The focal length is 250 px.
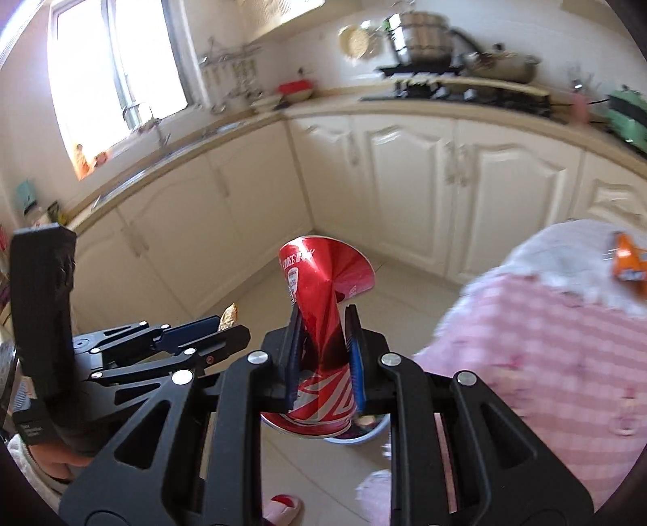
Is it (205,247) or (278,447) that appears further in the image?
(205,247)

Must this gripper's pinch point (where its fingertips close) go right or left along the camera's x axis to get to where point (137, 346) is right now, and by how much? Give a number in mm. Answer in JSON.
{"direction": "left", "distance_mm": 137}

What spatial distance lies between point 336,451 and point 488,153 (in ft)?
3.357

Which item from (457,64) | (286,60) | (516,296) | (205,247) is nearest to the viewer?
(516,296)

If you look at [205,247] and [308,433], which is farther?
[205,247]

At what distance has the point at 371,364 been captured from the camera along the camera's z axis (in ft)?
0.249

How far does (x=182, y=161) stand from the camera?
2.722 ft

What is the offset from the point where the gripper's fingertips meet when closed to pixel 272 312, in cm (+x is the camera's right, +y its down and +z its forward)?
(-25.2, 26.8, 102.2)

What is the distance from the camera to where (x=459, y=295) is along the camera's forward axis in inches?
38.69

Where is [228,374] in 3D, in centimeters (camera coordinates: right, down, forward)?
(-3.0, 3.9, 6.8)

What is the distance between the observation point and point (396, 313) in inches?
39.79

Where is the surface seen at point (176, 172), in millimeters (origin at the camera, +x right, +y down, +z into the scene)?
(-583, -304, 827)

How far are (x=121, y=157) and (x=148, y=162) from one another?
0.187 metres

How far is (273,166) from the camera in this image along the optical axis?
1.153m

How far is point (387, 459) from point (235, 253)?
1.076 m

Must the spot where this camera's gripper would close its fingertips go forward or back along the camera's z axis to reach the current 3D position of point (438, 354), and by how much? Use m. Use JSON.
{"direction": "forward", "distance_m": 0.101}

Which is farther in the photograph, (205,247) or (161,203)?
(205,247)

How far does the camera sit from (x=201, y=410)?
0.060 metres

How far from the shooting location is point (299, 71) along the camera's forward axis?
149.2 cm

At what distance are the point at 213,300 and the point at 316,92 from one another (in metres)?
1.513

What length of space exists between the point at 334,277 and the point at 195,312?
1.204 metres

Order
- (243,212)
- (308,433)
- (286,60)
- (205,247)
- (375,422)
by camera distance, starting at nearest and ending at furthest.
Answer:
(308,433) → (375,422) → (205,247) → (243,212) → (286,60)

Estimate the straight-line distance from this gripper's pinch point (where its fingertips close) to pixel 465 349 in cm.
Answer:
12.6

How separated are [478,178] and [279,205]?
938 millimetres

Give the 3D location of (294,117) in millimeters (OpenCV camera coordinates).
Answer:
(-143, -616, 1048)

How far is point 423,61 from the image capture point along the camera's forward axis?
70.7 cm

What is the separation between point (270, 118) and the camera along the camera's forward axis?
40.98 inches
